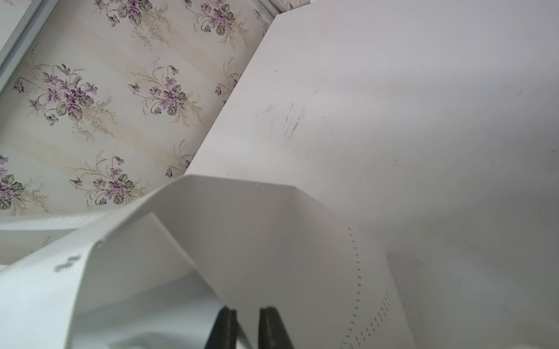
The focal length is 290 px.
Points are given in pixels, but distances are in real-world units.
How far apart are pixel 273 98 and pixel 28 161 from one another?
0.512 meters

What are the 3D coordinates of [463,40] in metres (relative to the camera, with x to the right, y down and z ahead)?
(0.182, -0.127, 0.309)

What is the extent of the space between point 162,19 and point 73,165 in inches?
14.17

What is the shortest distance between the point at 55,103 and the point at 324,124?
54.0cm

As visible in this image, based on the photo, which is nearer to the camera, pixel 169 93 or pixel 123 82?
pixel 123 82

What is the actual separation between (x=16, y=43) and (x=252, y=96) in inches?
17.29

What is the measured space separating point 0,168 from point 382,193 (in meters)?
0.683

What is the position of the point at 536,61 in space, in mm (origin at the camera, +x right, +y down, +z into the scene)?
(204, -86, 256)

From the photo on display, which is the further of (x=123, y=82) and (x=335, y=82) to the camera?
(x=123, y=82)

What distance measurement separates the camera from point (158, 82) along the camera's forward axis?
0.626 m

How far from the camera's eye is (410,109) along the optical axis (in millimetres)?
313

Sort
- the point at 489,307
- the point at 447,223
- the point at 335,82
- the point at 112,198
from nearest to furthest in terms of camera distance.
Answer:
1. the point at 489,307
2. the point at 447,223
3. the point at 335,82
4. the point at 112,198

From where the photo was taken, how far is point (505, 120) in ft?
0.824

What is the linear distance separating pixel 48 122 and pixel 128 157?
6.68 inches

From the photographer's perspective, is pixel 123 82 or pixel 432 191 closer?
pixel 432 191

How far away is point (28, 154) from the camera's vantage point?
522 millimetres

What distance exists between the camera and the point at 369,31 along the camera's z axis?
416 millimetres

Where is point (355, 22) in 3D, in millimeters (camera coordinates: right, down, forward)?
(113, -217, 448)

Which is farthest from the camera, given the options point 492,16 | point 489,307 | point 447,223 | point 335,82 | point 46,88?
point 46,88

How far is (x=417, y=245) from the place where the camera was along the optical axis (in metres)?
0.252

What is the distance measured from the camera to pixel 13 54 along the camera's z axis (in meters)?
0.448

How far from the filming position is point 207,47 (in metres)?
0.665

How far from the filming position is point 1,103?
1.570 ft
